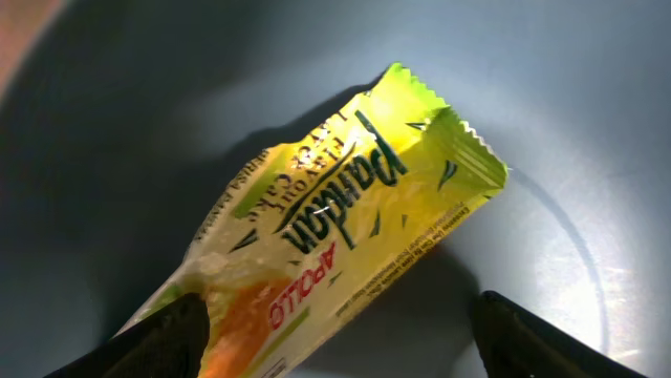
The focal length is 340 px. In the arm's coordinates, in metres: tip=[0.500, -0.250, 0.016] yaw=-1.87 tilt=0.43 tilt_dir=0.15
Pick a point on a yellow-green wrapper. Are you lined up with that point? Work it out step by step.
Yellow-green wrapper: pixel (346, 200)
Going straight down, the gripper lands at: (334, 310)
Gap right in the picture ≈ 0.003 m
Gap up in the picture ≈ 0.031 m
Picture right, in the arm's axes = (cos(yaw), sin(yaw)) = (cos(-1.87), sin(-1.87)) = (-0.295, -0.956)
Picture up, in the arm's axes = (-sin(yaw), cos(yaw)) = (0.956, -0.295)
Move = gap right × picture right + gap up × picture up = 0.003 × (-0.295, -0.956) + 0.031 × (0.956, -0.295) = (0.029, -0.012) m
New position = tip + move = (0.500, -0.250) + (0.029, -0.012) = (0.529, -0.262) m
Distance to move = √(0.029² + (-0.012)²) = 0.031 m
Lined up (within 0.02 m)? 0.031 ≥ 0.02, so no
